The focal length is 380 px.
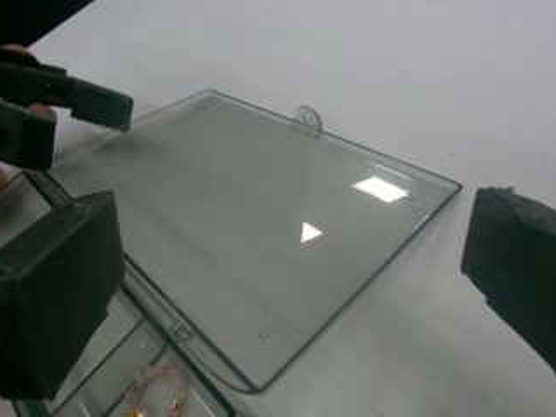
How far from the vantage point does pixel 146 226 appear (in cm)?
21.0

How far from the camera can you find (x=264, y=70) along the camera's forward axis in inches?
10.63

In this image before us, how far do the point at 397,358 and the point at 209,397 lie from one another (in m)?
0.07

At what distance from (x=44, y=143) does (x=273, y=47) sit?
18.4 centimetres

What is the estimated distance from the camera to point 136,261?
0.645 ft

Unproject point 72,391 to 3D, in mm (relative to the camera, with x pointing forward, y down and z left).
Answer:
(161, 80, 90)

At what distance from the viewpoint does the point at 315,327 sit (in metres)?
0.15

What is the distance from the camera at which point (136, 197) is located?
8.98 inches

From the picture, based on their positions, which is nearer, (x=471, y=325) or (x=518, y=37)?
(x=471, y=325)

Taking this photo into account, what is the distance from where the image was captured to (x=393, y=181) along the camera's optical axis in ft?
0.60

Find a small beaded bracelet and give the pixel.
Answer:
(157,397)

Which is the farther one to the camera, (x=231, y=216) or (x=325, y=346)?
(x=231, y=216)

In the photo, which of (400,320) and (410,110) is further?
(410,110)

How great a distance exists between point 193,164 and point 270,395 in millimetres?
141

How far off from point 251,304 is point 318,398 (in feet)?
0.15

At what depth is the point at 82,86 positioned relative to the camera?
0.763 ft

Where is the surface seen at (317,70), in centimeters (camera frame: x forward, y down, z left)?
(25.3, -9.2, -2.6)

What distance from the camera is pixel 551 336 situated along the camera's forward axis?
0.242 feet
